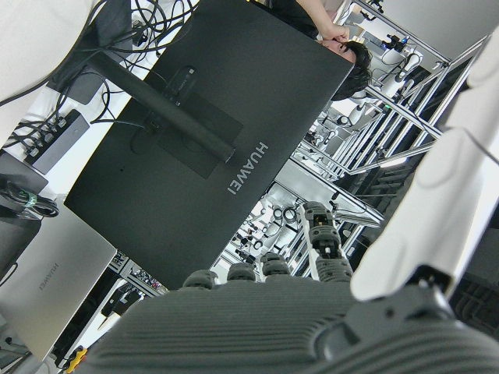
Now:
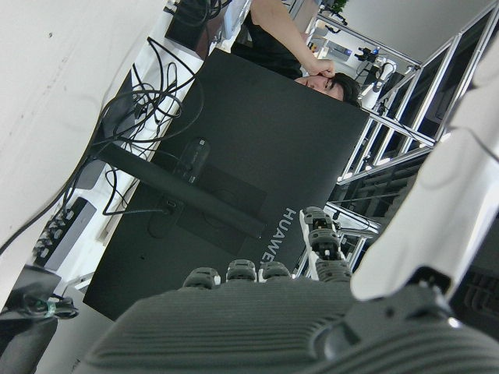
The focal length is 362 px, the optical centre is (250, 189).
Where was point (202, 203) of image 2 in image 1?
[179, 121]
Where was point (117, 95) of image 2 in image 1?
[110, 1]
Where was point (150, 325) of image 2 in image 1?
on the gripper
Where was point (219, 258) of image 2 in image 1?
[191, 180]
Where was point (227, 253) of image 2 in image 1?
[199, 176]
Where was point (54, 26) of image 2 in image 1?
out of view
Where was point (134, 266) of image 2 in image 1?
[113, 178]
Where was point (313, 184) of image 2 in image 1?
[289, 123]
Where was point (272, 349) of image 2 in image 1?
on the gripper
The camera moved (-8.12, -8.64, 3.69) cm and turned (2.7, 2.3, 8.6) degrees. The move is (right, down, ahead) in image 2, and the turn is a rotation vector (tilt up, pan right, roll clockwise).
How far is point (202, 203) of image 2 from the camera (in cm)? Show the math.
Match in image 1: (179, 121)
Lens distortion: small
With the camera's turn undone = (179, 121) rotated by (-2.7, -2.3, -8.6) degrees = (156, 150)
Disparity in y = 150 − 203 = -53 px
Pixels from centre = 150 − 189 = -39 px
Depth = (focal length × move down − pixels from centre × move ahead) ÷ disparity = (362 × (-8.64) − (-39) × 3.69) ÷ (-53) = (-3127.68 − (-143.91)) ÷ (-53) = -2983.77 ÷ (-53) = 56.3 cm
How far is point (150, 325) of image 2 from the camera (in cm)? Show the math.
Match in image 1: it moves with the camera, so can't triangulate
Estimated depth ≈ 8.7 cm
